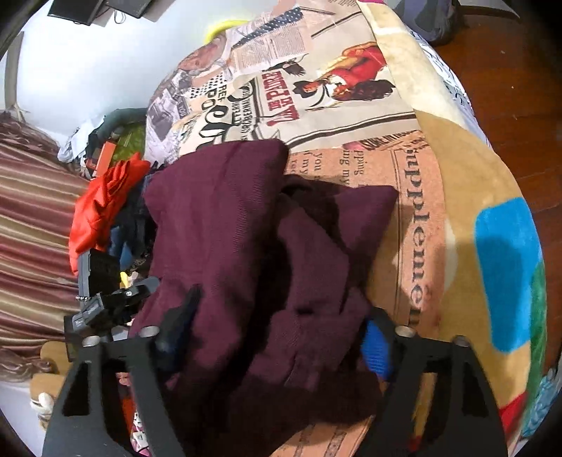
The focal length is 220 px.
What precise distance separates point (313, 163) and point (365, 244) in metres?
0.078

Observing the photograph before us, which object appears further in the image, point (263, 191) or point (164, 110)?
point (164, 110)

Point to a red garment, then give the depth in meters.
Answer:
(102, 204), 0.301 meters

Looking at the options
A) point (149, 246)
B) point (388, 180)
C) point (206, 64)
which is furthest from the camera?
point (206, 64)

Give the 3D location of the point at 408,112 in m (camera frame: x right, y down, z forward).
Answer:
(0.132, -0.119, 0.158)

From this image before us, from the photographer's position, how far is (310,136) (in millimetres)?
176

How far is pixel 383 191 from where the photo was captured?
12.3 centimetres

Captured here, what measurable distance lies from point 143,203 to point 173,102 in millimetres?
328

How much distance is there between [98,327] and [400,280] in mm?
309

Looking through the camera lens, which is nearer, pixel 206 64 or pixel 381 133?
pixel 381 133

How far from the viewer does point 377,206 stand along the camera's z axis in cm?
12.0

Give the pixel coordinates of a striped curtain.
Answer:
[32, 225]

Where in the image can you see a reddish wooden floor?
(520, 84)

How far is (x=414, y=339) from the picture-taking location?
0.065m

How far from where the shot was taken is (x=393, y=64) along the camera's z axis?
22.2 cm

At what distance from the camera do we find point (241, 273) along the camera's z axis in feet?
0.306

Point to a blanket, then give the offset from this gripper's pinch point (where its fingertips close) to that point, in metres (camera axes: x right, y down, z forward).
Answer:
(415, 197), offset (0.092, -0.060, -0.009)

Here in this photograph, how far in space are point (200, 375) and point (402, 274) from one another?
0.122m

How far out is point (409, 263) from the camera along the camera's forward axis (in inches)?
4.56

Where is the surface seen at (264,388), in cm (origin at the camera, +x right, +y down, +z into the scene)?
(-0.4, 7.0, 8.0)

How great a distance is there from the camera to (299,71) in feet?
1.035
